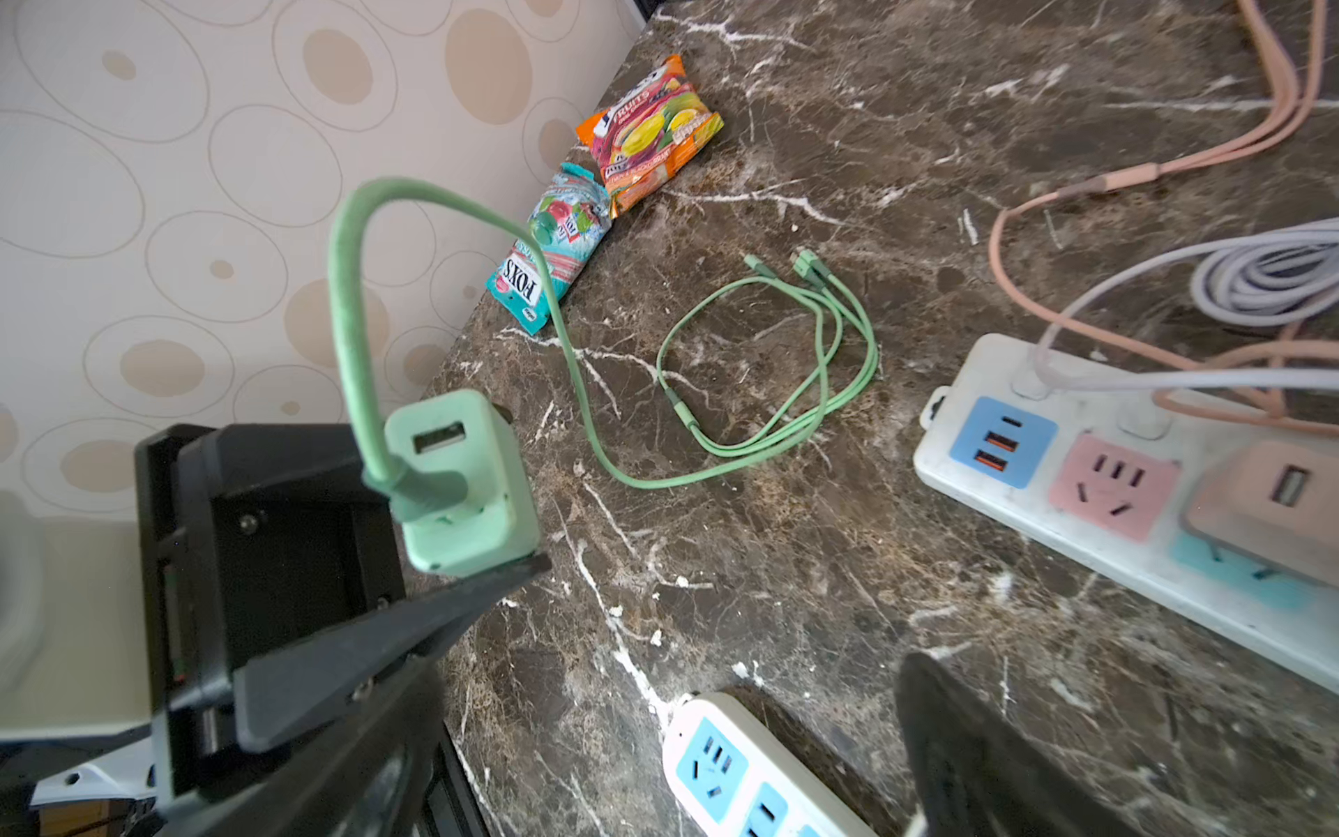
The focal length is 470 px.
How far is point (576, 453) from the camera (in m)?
0.42
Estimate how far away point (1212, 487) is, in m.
0.17
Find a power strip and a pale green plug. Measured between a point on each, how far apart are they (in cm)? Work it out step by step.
Power strip: at (1081, 437), depth ≈ 21.0 cm
Pale green plug: at (448, 434), depth ≈ 11.9 cm
Difference across the image ≈ 24.1 cm
Depth difference = 21.0 - 11.9 = 9.1 cm
Straight-line distance = sqrt(difference across the image^2 + depth difference^2) = sqrt(24.1^2 + 9.1^2) = 25.8 cm
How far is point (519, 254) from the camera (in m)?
0.52
